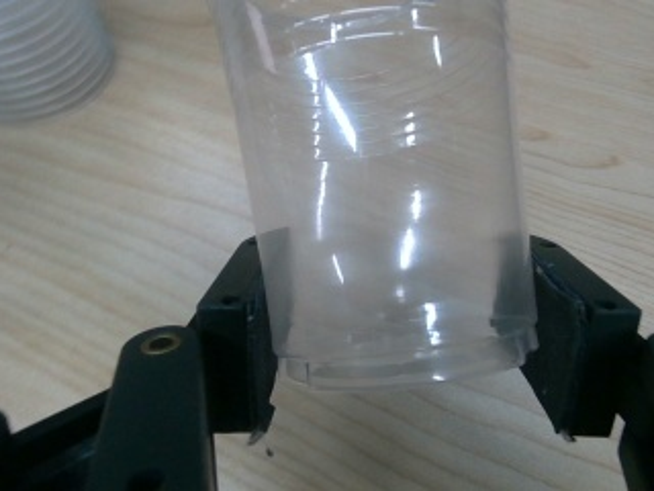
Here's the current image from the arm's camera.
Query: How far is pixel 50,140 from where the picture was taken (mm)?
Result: Pixel 50,140 lies at roughly 194 mm from the camera.
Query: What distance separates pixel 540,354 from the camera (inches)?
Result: The distance from the camera to pixel 540,354 is 3.2 in.
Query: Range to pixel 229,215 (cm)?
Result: Pixel 229,215 appears at a camera distance of 17.8 cm.
